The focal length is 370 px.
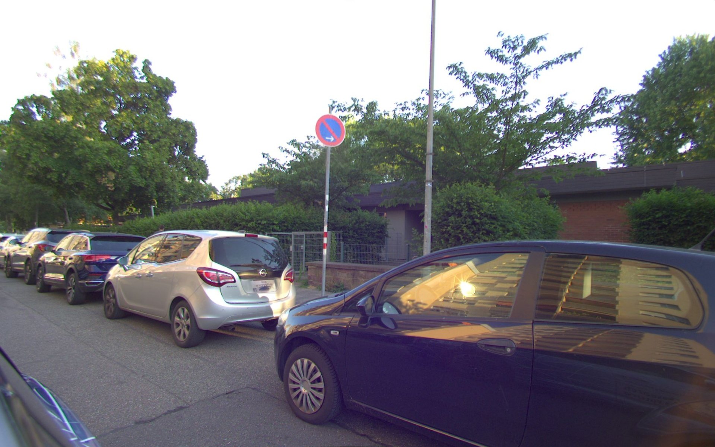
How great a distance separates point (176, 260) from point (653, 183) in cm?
1528

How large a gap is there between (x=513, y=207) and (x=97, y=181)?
23978 millimetres

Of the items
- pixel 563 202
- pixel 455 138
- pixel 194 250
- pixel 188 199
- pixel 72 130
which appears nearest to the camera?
pixel 194 250

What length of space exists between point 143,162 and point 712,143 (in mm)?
44095

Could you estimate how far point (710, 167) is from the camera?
20.6 metres

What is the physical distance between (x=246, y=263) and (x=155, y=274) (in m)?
1.42

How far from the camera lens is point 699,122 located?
1306 inches

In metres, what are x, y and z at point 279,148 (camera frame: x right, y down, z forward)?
(-3.12, -3.11, 16.13)

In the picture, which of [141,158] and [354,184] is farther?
[141,158]

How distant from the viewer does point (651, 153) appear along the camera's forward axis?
1421 inches

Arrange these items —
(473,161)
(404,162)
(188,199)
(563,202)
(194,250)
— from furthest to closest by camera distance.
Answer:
(188,199) → (563,202) → (404,162) → (473,161) → (194,250)

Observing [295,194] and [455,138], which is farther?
[295,194]

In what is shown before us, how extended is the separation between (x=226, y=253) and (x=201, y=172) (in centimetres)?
2533

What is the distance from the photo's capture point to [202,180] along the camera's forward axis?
27.9 m

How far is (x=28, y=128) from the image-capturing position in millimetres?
20007

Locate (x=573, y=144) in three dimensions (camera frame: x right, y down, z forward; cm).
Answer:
(597, -203, 1001)

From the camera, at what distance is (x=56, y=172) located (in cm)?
2089

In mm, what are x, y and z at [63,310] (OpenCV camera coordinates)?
(-5643, 1679, 7264)

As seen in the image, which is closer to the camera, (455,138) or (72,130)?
(455,138)

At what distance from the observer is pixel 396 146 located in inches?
438

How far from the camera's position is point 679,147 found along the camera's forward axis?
38.3 meters

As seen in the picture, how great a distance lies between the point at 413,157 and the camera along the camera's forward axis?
38.3 ft

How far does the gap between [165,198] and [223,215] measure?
10.3 metres
